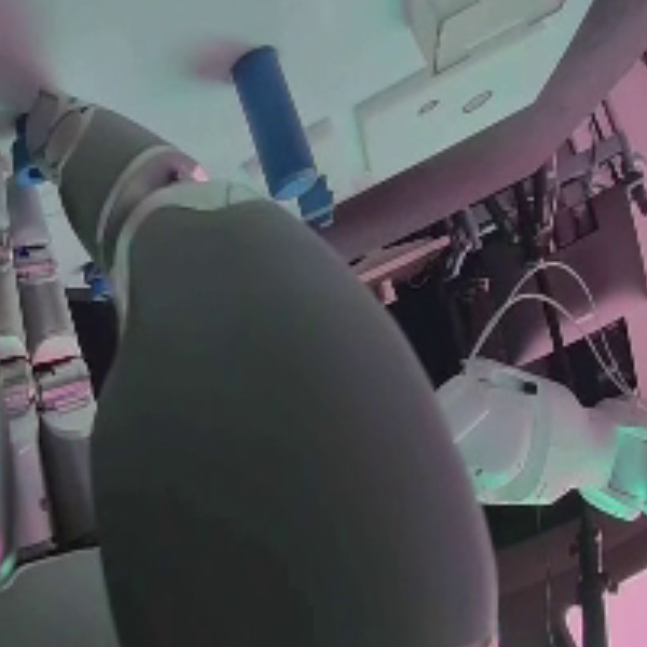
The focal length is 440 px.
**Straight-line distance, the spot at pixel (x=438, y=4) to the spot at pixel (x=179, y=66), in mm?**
93 millimetres

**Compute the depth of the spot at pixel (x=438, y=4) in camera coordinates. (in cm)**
14.1 centimetres

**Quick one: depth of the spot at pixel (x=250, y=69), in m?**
0.128 metres

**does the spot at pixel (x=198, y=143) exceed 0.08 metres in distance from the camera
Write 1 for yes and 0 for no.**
1

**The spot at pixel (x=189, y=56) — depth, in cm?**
13.1 centimetres

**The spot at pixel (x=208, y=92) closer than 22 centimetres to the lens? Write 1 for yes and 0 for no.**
1

